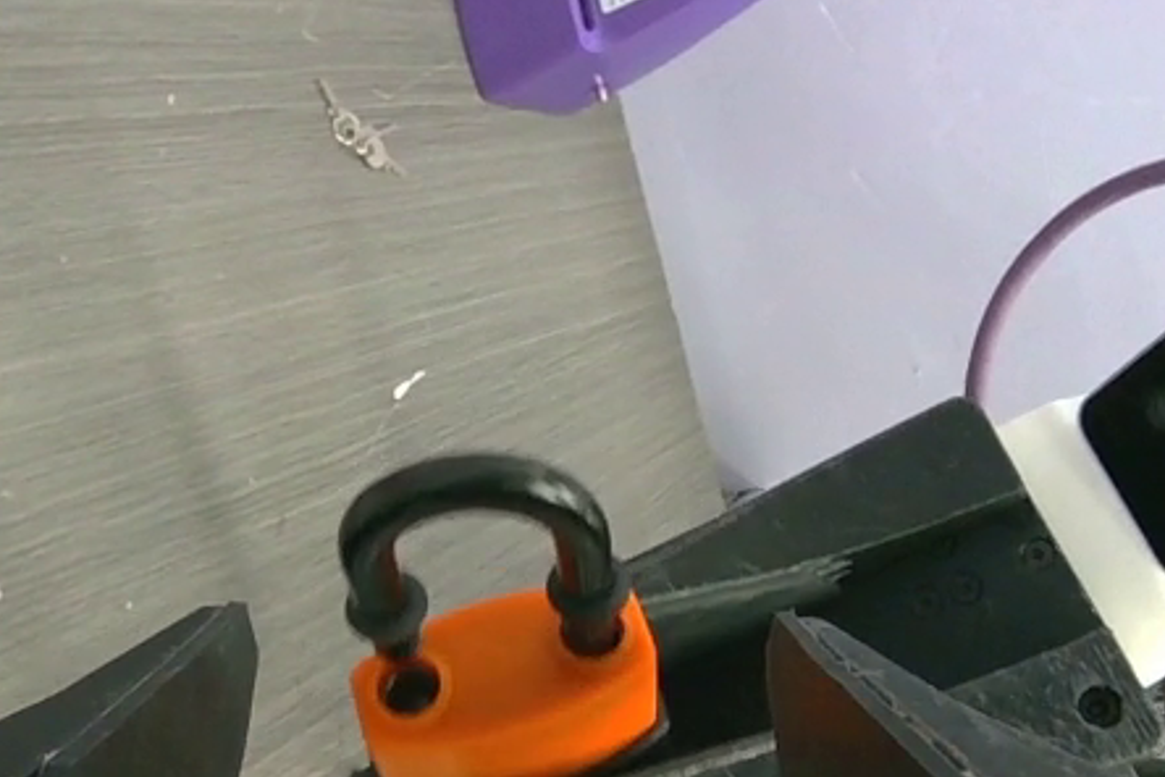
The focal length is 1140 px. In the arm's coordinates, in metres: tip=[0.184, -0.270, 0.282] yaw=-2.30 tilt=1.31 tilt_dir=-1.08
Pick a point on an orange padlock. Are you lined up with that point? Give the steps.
Orange padlock: at (507, 686)
Where the gripper would land, going straight down: (503, 630)
Offset right in the picture ~ 0.007 m
Offset up in the picture ~ -0.006 m
Picture right, in the arm's axes = (cos(yaw), sin(yaw)) = (cos(-2.30), sin(-2.30)) = (-0.666, -0.746)
Picture up, in the arm's axes = (-sin(yaw), cos(yaw)) = (0.746, -0.666)
Move = offset right * picture right + offset up * picture up = 0.007 * (-0.666, -0.746) + (-0.006) * (0.746, -0.666) = (-0.009, -0.001) m
Goal = tip + move = (0.184, -0.270) + (-0.009, -0.001) = (0.175, -0.271) m
Length of the move = sqrt((-0.009)**2 + (-0.001)**2) = 0.009 m
Lined up (within 0.02 m)? 0.009 < 0.02, so yes
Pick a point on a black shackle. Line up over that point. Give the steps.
Black shackle: at (468, 481)
Where the gripper would land, going straight down: (503, 630)
Offset right in the picture ~ -0.026 m
Offset up in the picture ~ 0.012 m
Picture right, in the arm's axes = (cos(yaw), sin(yaw)) = (cos(-2.30), sin(-2.30)) = (-0.666, -0.746)
Picture up, in the arm's axes = (-sin(yaw), cos(yaw)) = (0.746, -0.666)
Move = offset right * picture right + offset up * picture up = -0.026 * (-0.666, -0.746) + 0.012 * (0.746, -0.666) = (0.026, 0.011) m
Goal = tip + move = (0.184, -0.270) + (0.026, 0.011) = (0.210, -0.259) m
Length of the move = sqrt(0.026**2 + 0.011**2) = 0.028 m
Lined up to begin with (within 0.02 m)? 0.028 >= 0.02, so no
